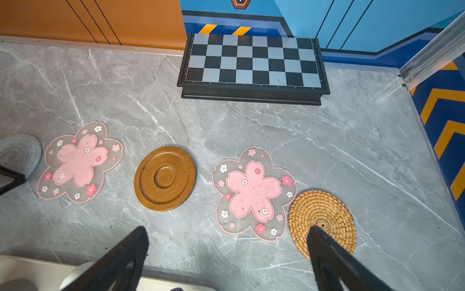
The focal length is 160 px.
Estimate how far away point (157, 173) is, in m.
0.30
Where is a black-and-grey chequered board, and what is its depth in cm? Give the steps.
Position in the image: (226, 59)
Opposite edges: (187, 56), (316, 63)
Size in the image = sqrt((316 - 187)**2 + (63 - 56)**2) = 129 px
Actual size ~ 29.1 cm
Distance from the camera = focal length * actual size / size in the image = 160 * 29.1 / 129 = 36.1 cm
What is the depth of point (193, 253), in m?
0.26
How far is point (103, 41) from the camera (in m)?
0.47
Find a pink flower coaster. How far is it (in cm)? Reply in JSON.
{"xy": [81, 156], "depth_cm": 32.0}
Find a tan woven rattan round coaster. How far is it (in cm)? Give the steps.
Position in the image: (317, 208)
Opposite edges: (289, 227), (353, 219)
Size in the image = sqrt((353 - 289)**2 + (227 - 219)**2) = 64 px
Actual size ~ 10.7 cm
Distance from the camera = focal length * actual size / size in the image = 160 * 10.7 / 64 = 26.8 cm
